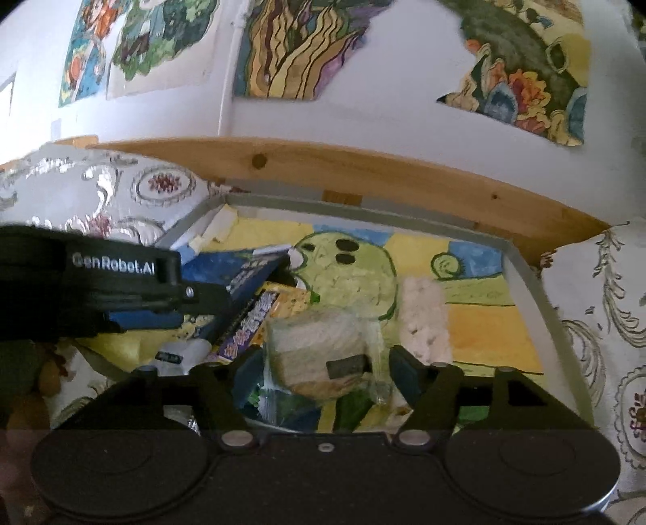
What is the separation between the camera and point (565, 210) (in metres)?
0.284

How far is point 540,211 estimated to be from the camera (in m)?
0.293

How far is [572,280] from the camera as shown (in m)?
0.223

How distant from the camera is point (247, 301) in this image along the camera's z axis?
0.733 feet

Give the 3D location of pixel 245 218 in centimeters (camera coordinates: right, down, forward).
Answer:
(-9.6, -7.2, 34.5)

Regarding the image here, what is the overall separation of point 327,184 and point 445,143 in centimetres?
17.3

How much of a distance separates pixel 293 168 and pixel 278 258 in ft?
0.423

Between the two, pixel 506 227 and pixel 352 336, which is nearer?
pixel 352 336

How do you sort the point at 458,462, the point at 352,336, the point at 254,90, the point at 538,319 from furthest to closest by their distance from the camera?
the point at 254,90
the point at 538,319
the point at 352,336
the point at 458,462

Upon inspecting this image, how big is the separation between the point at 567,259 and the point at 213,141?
441 millimetres

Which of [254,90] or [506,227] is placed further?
[254,90]

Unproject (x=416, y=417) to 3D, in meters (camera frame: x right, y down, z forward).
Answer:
(0.021, 0.033, 0.064)

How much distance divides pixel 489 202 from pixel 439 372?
0.292m

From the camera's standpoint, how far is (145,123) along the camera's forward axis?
413 mm

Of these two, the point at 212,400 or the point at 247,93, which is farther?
the point at 247,93

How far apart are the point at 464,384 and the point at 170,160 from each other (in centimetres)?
42.4

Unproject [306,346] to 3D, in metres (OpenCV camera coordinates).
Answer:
(-0.009, 0.031, 0.135)

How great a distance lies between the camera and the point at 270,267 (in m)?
0.263

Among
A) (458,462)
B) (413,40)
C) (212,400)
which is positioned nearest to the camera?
(458,462)

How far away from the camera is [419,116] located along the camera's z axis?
13.62 inches

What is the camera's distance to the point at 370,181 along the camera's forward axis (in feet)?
1.087

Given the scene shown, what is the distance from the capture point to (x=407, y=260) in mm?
307

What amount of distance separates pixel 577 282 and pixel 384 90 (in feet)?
1.073
